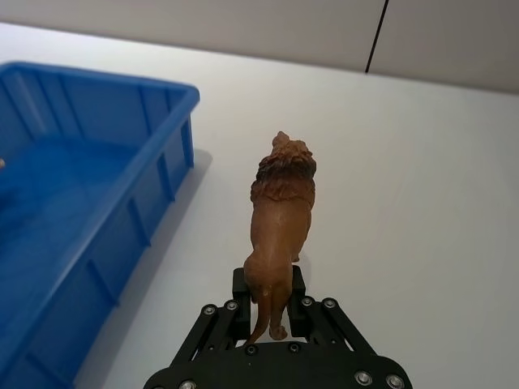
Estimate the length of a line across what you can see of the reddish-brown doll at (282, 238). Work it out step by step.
Physical span ≈ 2.6 cm
Opposite edges: (251, 236), (304, 241)
Span in pixels = √((304 - 251)² + (241 - 236)²) = 53 px
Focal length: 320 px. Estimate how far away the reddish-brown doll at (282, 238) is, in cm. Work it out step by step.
Depth = focal length · physical span / span in pixels = 320 · 2.6 / 53 = 15.7 cm
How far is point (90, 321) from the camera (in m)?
0.176
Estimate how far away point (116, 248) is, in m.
0.189
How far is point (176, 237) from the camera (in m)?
0.242
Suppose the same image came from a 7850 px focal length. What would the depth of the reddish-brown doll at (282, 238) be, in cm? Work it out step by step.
Depth = focal length · physical span / span in pixels = 7850 · 2.6 / 53 = 385.1 cm
